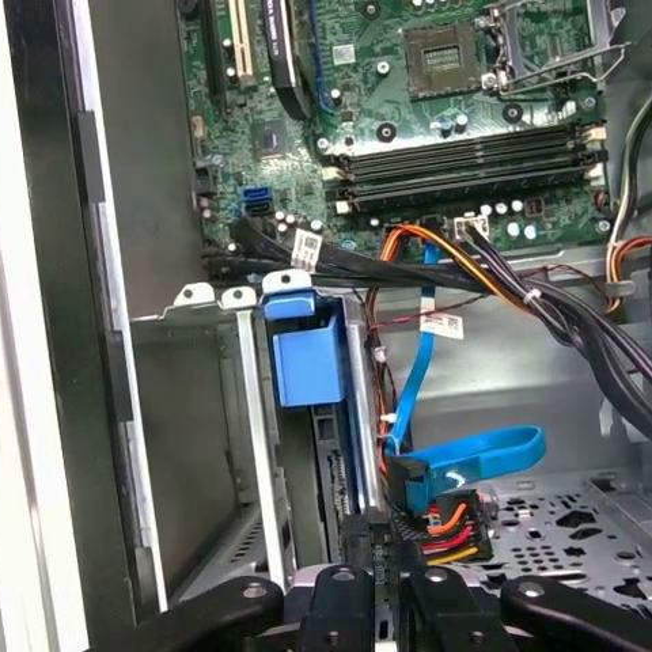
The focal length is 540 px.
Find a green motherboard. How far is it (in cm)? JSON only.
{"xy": [410, 135], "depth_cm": 32.4}
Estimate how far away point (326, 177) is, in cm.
31.1
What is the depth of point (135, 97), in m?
0.257
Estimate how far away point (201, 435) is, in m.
0.297
